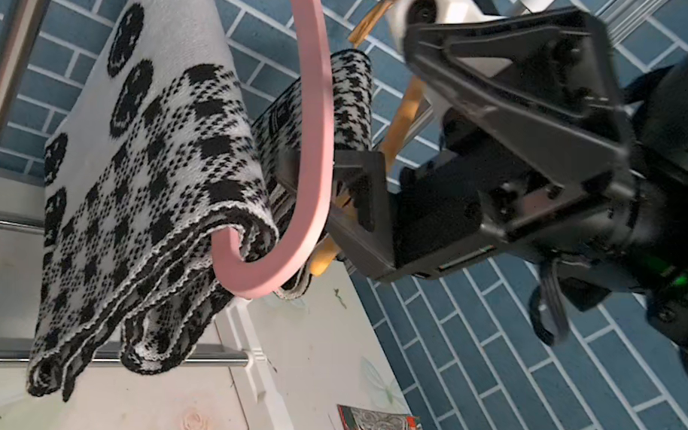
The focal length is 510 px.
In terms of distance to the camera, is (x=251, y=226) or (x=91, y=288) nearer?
(x=251, y=226)

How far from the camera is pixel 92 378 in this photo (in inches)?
18.60

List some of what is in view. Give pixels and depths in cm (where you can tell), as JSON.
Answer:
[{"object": "scarf", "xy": [153, 137], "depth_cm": 31.9}, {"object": "pink hanger", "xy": [309, 74]}]

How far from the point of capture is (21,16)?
0.270 m

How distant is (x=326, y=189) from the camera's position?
0.223 m

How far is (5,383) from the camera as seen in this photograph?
40.2 centimetres

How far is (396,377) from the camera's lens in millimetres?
957

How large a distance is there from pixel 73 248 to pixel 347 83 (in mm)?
251

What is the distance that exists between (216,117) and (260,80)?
38.6 centimetres

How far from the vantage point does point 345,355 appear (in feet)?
2.730

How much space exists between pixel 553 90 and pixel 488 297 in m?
0.718

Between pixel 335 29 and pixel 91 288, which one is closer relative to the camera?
pixel 91 288

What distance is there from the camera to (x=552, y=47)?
20.6 centimetres

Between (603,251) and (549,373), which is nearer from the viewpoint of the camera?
(603,251)

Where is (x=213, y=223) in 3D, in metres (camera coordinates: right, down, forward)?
(-0.072, 0.005, 0.267)

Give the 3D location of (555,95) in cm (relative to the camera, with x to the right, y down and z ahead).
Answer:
(6.8, -3.8, 20.6)

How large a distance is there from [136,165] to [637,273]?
268mm

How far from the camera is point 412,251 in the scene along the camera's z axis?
25.5 cm
